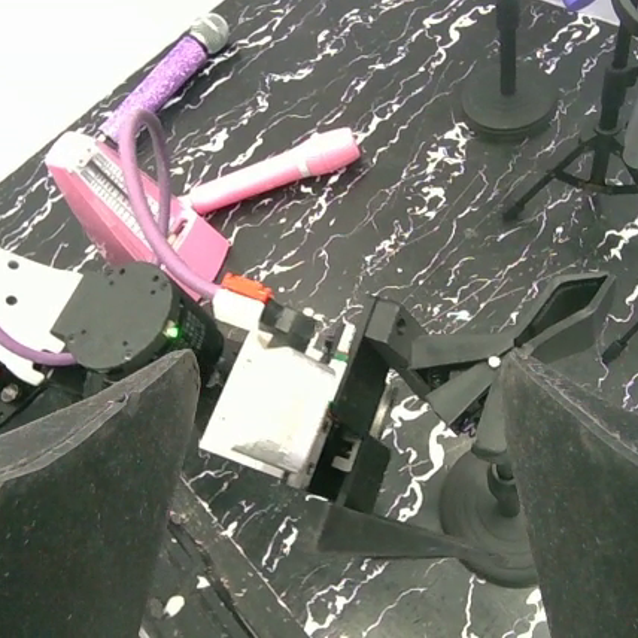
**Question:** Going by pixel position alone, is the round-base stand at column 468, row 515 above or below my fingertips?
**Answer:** Below.

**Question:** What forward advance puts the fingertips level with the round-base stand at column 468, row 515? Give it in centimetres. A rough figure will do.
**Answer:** 8 cm.

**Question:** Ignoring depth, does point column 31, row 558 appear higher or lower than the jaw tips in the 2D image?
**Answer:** Lower.

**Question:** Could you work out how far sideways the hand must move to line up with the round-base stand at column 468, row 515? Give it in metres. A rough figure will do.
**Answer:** 0.09 m to the right.

